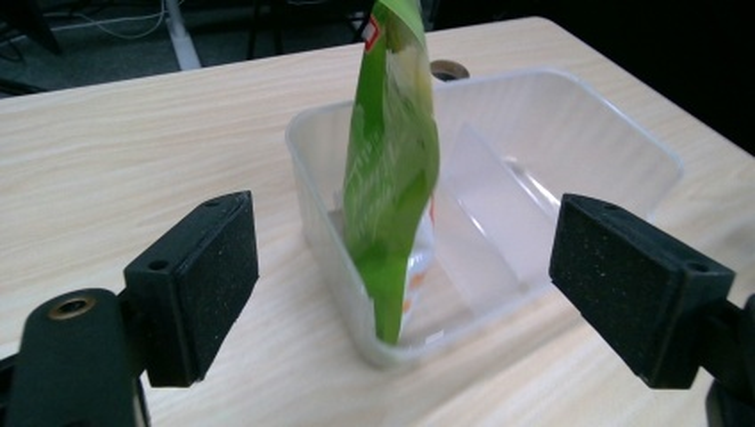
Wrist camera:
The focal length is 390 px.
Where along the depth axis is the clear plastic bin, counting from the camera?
Seen from the camera, the clear plastic bin lies at a depth of 35.3 centimetres.
